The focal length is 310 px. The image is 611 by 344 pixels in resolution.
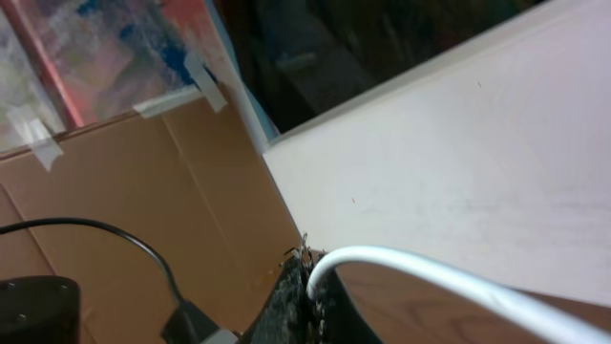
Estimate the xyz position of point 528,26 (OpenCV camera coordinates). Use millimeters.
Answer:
(253, -161, 344)

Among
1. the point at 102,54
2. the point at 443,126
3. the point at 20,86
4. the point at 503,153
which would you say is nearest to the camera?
the point at 503,153

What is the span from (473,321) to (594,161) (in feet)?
0.883

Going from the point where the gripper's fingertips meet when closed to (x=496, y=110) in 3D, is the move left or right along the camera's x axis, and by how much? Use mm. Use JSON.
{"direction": "right", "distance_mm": 251}

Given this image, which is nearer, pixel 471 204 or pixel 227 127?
pixel 471 204

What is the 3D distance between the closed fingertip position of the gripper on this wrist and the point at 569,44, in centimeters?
39.1

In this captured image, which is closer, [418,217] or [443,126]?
[443,126]

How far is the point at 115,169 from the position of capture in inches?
31.40

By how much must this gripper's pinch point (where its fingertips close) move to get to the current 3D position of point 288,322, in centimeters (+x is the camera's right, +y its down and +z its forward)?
(-0.3, -0.5, -3.5)

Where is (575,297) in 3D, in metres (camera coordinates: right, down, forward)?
(0.367, 0.171, 0.413)

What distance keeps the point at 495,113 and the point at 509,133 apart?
0.031m

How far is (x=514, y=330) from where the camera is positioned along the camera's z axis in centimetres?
41.2

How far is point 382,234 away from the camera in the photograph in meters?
0.688

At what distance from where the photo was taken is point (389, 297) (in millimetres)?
592

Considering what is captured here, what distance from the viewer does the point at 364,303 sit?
2.008ft

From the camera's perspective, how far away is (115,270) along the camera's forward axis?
0.768 metres

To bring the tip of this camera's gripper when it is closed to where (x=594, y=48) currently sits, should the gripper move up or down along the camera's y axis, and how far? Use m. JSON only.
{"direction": "up", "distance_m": 0.156}

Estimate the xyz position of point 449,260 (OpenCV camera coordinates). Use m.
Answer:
(0.267, 0.165, 0.562)

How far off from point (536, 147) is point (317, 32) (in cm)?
86.3

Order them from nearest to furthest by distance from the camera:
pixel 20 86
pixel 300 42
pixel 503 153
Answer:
pixel 503 153, pixel 20 86, pixel 300 42

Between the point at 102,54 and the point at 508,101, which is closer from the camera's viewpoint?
the point at 508,101

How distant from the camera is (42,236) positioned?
0.710 m

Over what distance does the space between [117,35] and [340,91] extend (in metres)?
0.640

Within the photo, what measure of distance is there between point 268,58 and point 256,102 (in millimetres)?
145

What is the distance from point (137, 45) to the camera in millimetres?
869

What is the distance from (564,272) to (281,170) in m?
0.701

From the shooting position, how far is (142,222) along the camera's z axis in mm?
811
